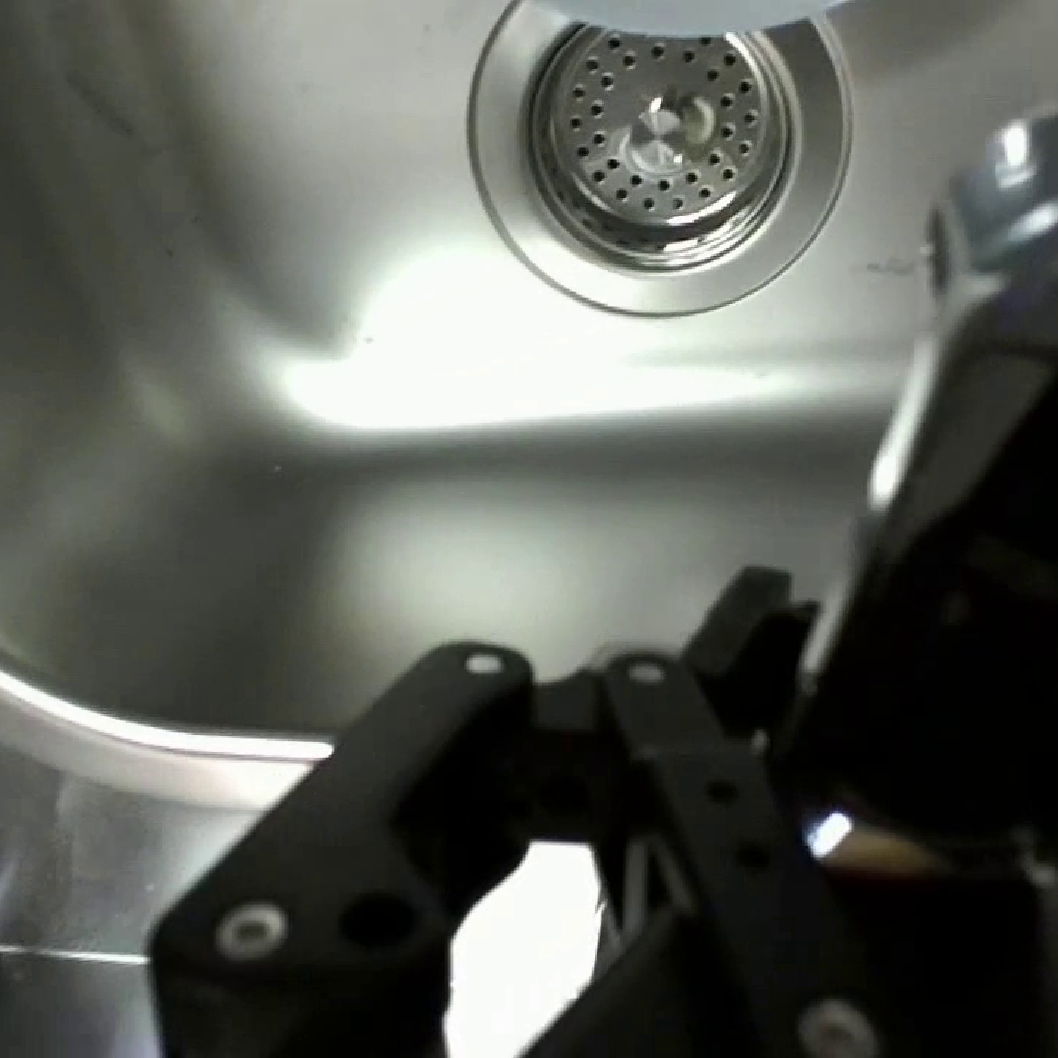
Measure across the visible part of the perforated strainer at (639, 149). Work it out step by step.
True size ≈ 8.5 cm
Endpoints: (532, 144), (784, 156)
Size in pixels = √((784 − 532)² + (156 − 144)²) = 252 px
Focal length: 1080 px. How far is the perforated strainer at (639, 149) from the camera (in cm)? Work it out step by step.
Distance = focal length × true size / size in pixels = 1080 × 8.5 / 252 = 36.4 cm
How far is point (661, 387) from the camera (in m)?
0.41
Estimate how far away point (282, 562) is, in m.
0.37
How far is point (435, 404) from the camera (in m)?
0.42
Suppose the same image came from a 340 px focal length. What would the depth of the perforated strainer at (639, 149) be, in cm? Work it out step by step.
Distance = focal length × true size / size in pixels = 340 × 8.5 / 252 = 11.5 cm
